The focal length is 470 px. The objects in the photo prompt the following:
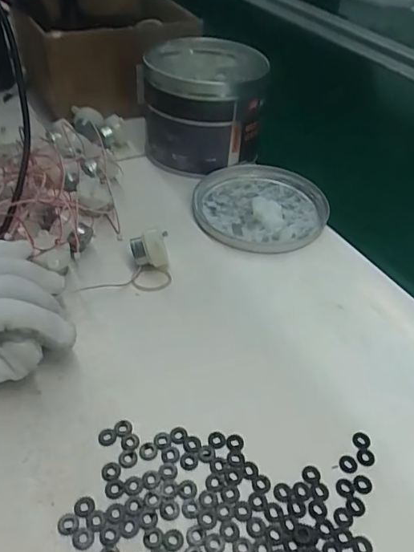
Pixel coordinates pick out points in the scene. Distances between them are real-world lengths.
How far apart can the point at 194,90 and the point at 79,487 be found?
1.104 feet

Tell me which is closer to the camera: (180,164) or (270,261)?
(270,261)

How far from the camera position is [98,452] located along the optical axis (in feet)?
0.916

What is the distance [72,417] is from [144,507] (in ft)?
0.236

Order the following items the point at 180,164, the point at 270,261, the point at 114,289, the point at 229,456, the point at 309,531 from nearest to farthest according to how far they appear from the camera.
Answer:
1. the point at 309,531
2. the point at 229,456
3. the point at 114,289
4. the point at 270,261
5. the point at 180,164

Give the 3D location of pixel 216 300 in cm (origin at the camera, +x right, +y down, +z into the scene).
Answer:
(0.7, 1.9, 37.8)

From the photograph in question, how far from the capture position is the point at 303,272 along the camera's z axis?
398 mm

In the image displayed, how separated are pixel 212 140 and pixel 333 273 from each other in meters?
0.189

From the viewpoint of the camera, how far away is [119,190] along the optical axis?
1.638ft

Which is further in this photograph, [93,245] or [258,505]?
[93,245]

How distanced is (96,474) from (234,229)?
0.253 meters

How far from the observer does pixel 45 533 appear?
245mm

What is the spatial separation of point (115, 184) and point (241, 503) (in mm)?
343

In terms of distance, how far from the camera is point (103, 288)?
1.196ft

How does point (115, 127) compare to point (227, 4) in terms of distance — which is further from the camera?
point (227, 4)

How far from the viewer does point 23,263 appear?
0.332m

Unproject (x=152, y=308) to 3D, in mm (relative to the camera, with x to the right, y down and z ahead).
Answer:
(-43, 25, 371)

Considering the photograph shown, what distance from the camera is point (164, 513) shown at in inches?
10.10

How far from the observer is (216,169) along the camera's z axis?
1.633ft

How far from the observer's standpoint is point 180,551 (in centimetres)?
24.4

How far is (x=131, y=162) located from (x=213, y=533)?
0.380 meters

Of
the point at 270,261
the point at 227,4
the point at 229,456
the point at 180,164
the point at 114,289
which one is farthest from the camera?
the point at 227,4

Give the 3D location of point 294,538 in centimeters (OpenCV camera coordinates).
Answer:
(4.6, 13.9, 25.0)
